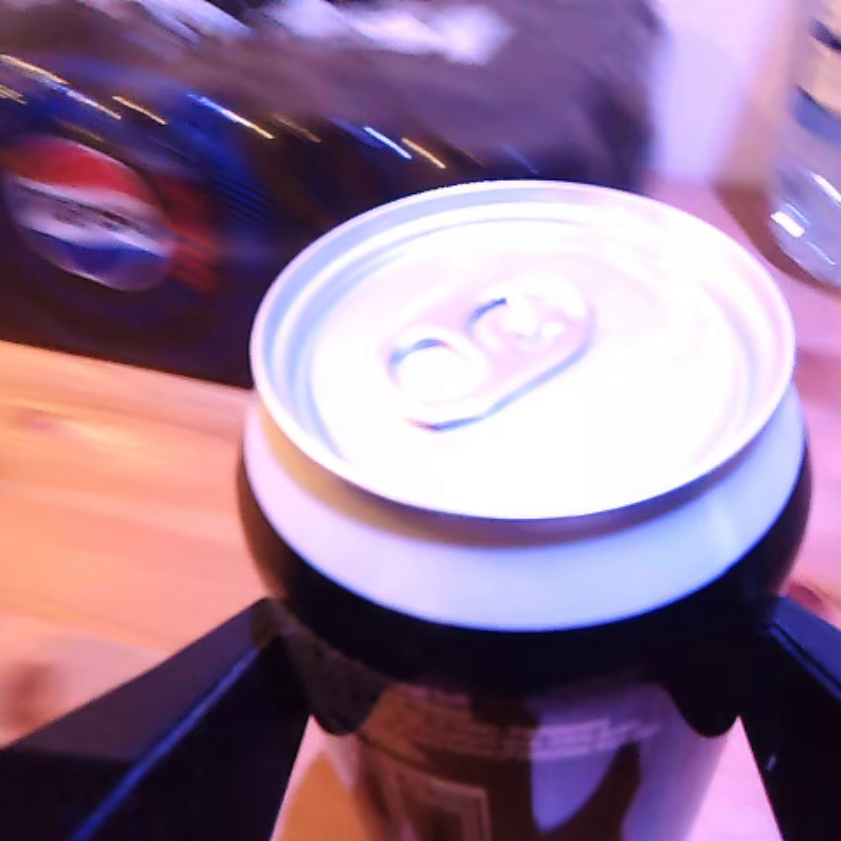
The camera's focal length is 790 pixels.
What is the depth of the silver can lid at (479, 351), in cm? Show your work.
Actual size ≈ 5.8 cm
Edge pixels: (251, 351), (794, 351)
Size in the image = 794 − 251 = 543 px
Distance from the camera = focal length × actual size / size in the image = 790 × 5.8 / 543 = 8.4 cm
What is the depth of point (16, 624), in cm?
25.7
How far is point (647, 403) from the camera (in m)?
0.08
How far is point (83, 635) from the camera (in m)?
0.26
